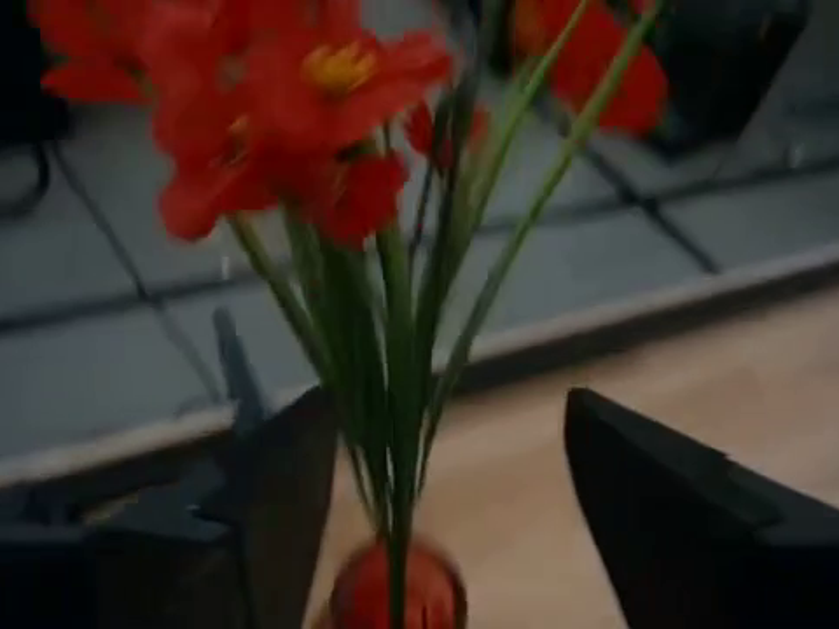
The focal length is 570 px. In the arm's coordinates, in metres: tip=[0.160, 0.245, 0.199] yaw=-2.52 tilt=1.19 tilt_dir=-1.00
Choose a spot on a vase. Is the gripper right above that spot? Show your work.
Vase: pixel (436, 593)
Spot straight below the gripper: (410, 605)
Error right in the picture ≈ 0.008 m
Error up in the picture ≈ 0.005 m
Picture right, in the arm's axes = (cos(yaw), sin(yaw)) = (cos(-2.52), sin(-2.52)) = (-0.813, -0.582)
Picture up, in the arm's axes = (-sin(yaw), cos(yaw)) = (0.582, -0.813)
Move = error right · picture right + error up · picture up = 0.008 · (-0.813, -0.582) + 0.005 · (0.582, -0.813) = (-0.004, -0.009) m
New position = tip + move = (0.160, 0.245) + (-0.004, -0.009) = (0.156, 0.236) m
Length of the move = √((-0.004)² + (-0.009)²) = 0.010 m
Lined up (within 0.02 m)? 0.010 < 0.02, so yes
